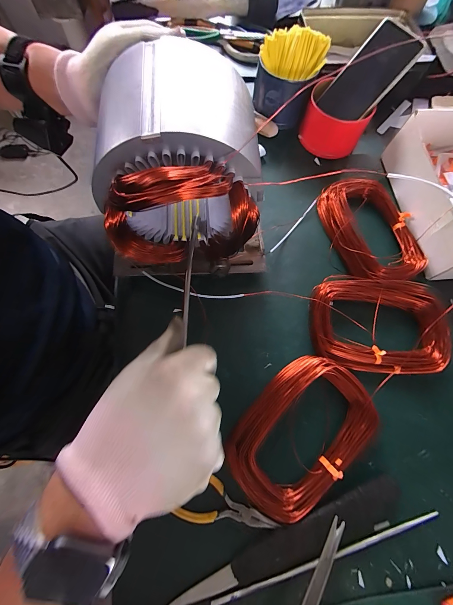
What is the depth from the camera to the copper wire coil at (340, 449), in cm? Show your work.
Edge pixels: (350, 372), (249, 501)
True span across the line of sight ≈ 18.6 cm
Apparent span = √((350 - 249)² + (501 - 372)²) = 164 px
Focal length ≈ 260 px
Depth = focal length · true span / apparent span = 260 · 18.6 / 164 = 29.5 cm
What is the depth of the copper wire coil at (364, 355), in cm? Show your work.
Edge pixels: (308, 320), (449, 330)
True span across the line of sight ≈ 18.8 cm
Apparent span = √((449 - 308)² + (330 - 320)²) = 141 px
Depth = focal length · true span / apparent span = 260 · 18.8 / 141 = 34.7 cm
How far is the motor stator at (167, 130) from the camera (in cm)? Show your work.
Edge pixels: (177, 37), (177, 261)
True span across the line of sight ≈ 22.6 cm
Apparent span = 261 - 37 = 224 px
Depth = focal length · true span / apparent span = 260 · 22.6 / 224 = 26.2 cm
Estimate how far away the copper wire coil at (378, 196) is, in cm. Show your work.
Edge pixels: (340, 180), (398, 279)
True span across the line of sight ≈ 17.2 cm
Apparent span = √((398 - 340)² + (279 - 180)²) = 115 px
Depth = focal length · true span / apparent span = 260 · 17.2 / 115 = 38.9 cm
